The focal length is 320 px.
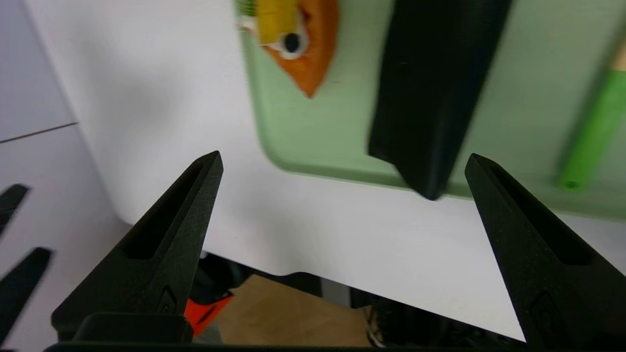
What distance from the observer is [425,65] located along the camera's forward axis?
0.640 feet

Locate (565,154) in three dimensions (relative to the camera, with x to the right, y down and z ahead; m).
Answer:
(0.162, -0.015, 0.204)

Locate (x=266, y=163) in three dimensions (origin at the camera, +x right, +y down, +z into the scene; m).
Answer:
(-0.054, -0.016, 0.354)

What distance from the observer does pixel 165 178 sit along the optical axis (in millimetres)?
481

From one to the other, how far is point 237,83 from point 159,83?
5.33 inches

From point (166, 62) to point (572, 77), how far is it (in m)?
0.387

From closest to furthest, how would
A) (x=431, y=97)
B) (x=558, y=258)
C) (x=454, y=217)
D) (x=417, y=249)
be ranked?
(x=558, y=258), (x=431, y=97), (x=454, y=217), (x=417, y=249)

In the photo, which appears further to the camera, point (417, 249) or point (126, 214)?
point (126, 214)

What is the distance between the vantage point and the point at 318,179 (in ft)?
1.066

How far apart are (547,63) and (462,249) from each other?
0.155m

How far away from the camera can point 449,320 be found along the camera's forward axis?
1.230 feet

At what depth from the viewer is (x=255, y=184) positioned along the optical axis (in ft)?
1.244

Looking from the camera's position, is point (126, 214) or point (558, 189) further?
point (126, 214)

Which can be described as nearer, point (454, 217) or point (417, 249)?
point (454, 217)

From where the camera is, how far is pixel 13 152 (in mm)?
477

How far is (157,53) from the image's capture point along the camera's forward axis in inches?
14.81

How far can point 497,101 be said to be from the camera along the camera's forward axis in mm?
213

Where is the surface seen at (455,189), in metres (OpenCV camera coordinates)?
(0.110, 0.009, 0.250)

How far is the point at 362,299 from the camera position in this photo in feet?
1.699

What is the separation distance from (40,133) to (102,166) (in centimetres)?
10.2

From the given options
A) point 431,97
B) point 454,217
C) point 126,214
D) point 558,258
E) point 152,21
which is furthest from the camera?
point 126,214

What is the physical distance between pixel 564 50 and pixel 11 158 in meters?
0.675

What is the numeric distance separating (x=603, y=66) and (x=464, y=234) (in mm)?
146
